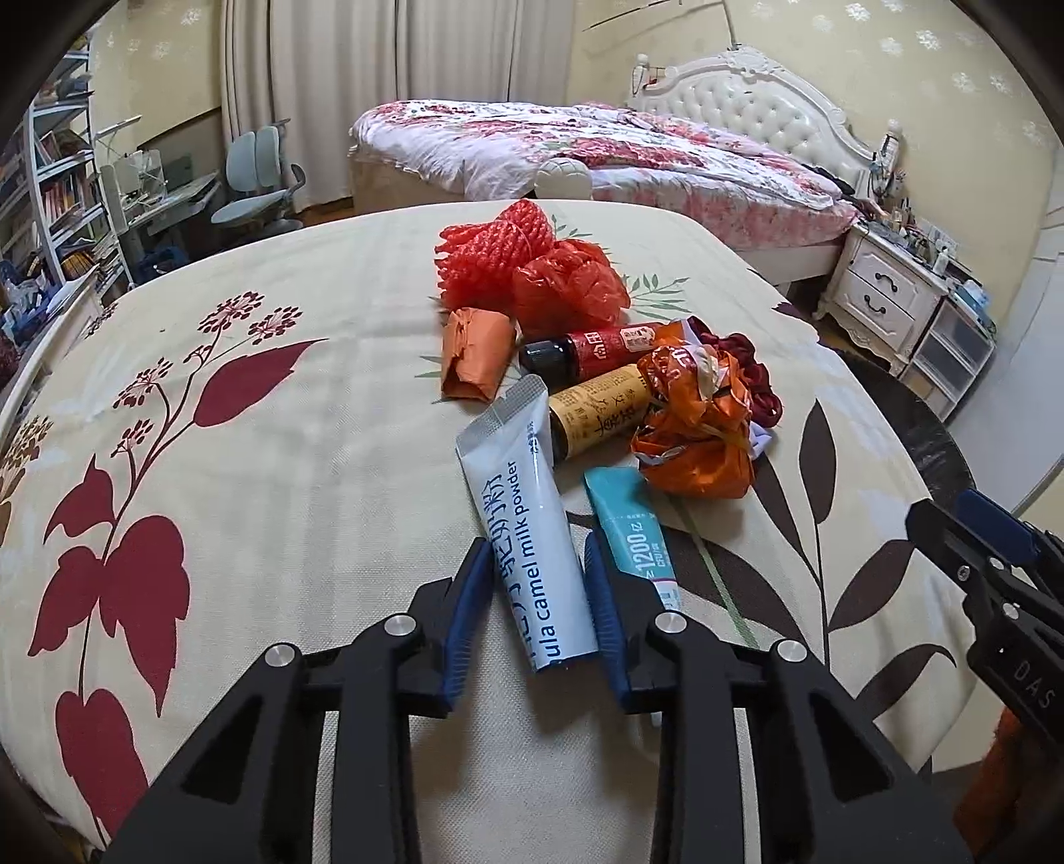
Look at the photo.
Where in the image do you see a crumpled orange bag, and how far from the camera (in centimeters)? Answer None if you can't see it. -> (699, 426), 12.7 centimeters
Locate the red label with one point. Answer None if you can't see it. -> (592, 349)
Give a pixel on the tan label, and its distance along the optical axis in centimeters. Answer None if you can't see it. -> (599, 413), 14.4 centimeters
